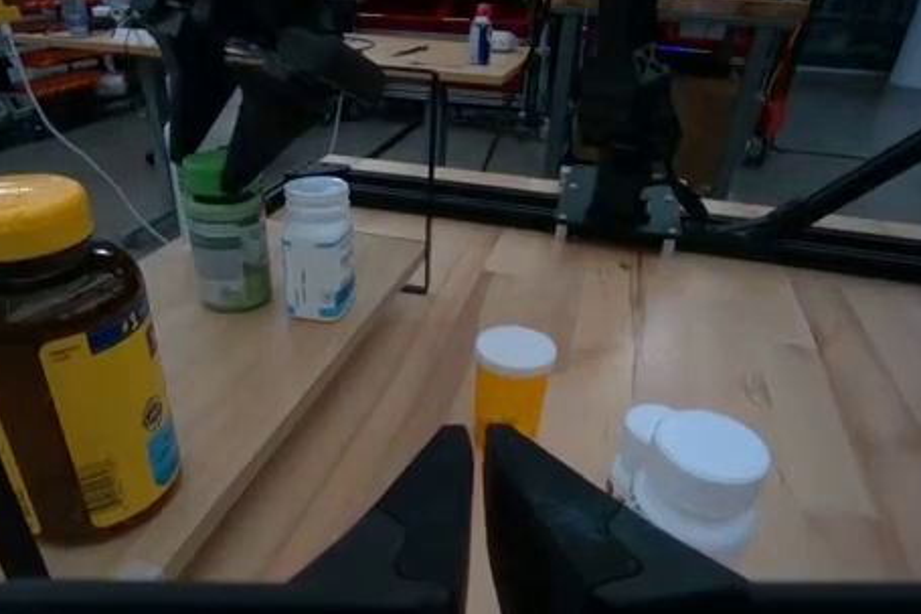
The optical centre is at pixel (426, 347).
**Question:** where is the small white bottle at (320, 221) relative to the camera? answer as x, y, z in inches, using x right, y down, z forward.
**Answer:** [-2.5, -3.0, 15.6]

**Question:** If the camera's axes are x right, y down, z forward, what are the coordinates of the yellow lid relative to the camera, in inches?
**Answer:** [-5.2, -1.6, 8.2]

